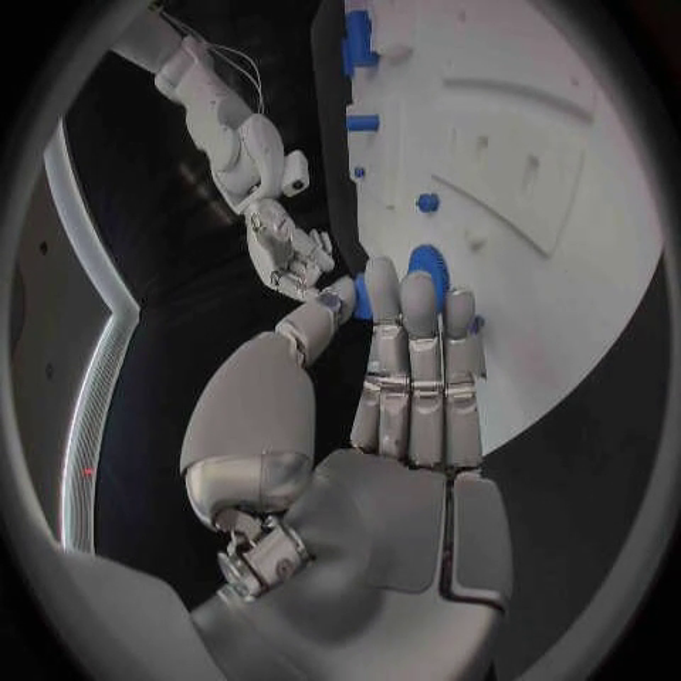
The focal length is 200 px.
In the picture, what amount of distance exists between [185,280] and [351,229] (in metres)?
1.555

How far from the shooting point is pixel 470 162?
93 mm

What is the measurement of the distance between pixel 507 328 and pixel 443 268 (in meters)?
0.073

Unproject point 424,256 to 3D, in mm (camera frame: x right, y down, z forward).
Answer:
(78, -65, 173)

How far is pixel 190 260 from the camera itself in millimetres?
1209

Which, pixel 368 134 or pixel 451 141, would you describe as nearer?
pixel 451 141

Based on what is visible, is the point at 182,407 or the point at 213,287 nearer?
the point at 182,407

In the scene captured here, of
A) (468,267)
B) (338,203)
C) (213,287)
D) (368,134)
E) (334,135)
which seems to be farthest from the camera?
(213,287)

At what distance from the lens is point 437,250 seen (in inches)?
6.65

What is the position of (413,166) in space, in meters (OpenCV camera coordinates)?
(0.069, -0.141, 0.160)

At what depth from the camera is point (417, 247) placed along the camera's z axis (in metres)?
0.185

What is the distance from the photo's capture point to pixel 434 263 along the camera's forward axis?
162 millimetres

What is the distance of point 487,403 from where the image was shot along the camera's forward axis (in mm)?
146

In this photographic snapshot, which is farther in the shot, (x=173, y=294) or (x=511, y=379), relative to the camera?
(x=173, y=294)

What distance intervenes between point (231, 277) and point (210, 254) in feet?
1.195

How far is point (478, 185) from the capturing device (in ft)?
0.311

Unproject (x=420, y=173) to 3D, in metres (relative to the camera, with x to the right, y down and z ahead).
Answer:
(0.073, -0.129, 0.154)

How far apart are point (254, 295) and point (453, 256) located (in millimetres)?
1102

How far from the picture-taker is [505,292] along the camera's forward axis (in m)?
0.106

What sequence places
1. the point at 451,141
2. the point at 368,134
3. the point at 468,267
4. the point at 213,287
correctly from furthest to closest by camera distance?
1. the point at 213,287
2. the point at 368,134
3. the point at 468,267
4. the point at 451,141

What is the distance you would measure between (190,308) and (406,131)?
1471mm

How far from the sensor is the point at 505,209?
8.1 cm

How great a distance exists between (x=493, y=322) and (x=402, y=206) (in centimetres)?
15.1
